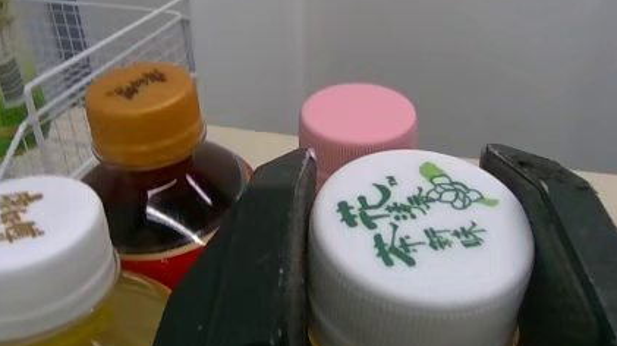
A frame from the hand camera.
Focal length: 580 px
Does the pink cap seen at (351, 122) appear to the left or to the right of the orange cap seen at (141, 107) in the frame? right
Which lateral direction should the white cap seen at (422, 247) be displaced in so that it is horizontally centred in the frame, the camera remaining stationary? left
If the gripper picked up the white cap seen at (422, 247), would it bring it closer to the camera or farther from the camera to place it at the pink cap seen at (351, 122)? farther
Is the orange cap seen at (141, 107) narrow enough to go between the gripper's fingers at their full opening of 0.04m? Answer yes or no. Yes.
In this photo, would you say the white cap seen at (422, 247) is down or up from the orange cap seen at (141, 107)? down
camera-relative depth of the white cap seen at (422, 247) versus the orange cap seen at (141, 107): closer or farther? closer
